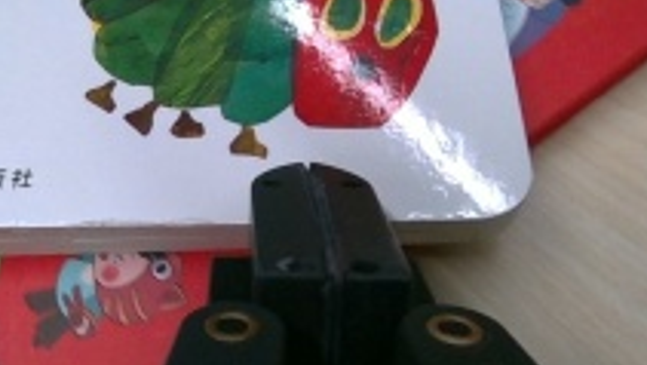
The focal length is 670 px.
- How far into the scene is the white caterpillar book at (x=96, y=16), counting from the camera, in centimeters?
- approximately 12.4 centimeters
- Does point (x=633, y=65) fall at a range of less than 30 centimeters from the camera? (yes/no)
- yes
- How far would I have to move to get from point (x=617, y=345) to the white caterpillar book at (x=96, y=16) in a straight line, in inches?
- approximately 4.3 inches
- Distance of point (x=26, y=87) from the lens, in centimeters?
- approximately 11.3 centimeters
